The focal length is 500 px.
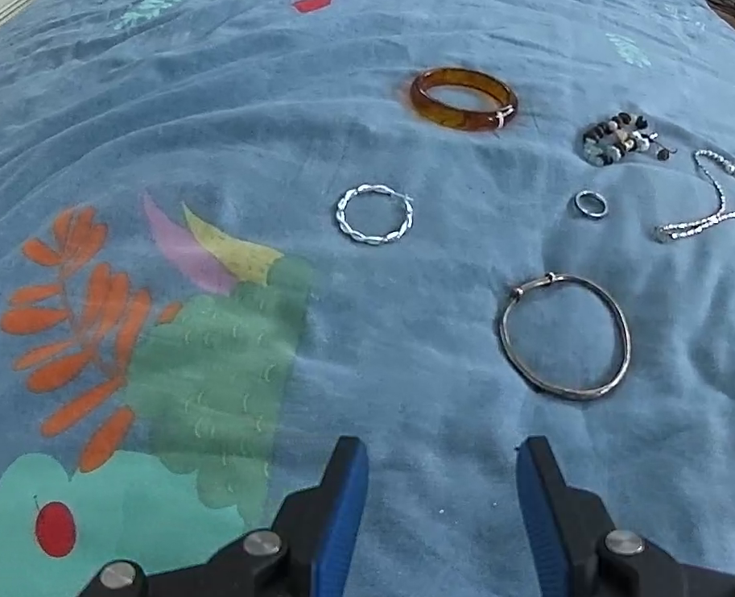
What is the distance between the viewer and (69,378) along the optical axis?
0.650 feet

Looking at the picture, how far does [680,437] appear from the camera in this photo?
0.191m

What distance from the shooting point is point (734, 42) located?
2.117 feet

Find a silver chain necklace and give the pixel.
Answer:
(716, 197)

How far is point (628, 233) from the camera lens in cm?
26.1

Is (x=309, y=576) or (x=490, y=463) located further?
(x=490, y=463)

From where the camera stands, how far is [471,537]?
0.169m

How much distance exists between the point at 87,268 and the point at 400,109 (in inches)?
8.50

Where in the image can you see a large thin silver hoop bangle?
(565, 336)

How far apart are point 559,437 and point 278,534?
0.498 ft

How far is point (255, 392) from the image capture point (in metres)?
0.200

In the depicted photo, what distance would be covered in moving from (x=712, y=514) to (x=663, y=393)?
0.214 ft

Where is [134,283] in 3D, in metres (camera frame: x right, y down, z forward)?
(-0.116, -0.008, 0.226)

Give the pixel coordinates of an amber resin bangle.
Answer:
[464, 101]

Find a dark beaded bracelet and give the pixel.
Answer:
(620, 137)

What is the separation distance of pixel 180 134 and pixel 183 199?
0.057m

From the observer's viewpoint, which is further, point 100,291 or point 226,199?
point 226,199

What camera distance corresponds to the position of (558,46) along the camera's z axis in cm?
41.4

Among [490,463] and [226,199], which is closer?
[490,463]

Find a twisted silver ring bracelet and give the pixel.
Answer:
[374,215]

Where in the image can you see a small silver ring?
[592,203]

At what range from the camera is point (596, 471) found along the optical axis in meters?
0.184

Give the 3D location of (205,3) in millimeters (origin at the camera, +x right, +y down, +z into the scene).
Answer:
(-176, -298, 422)
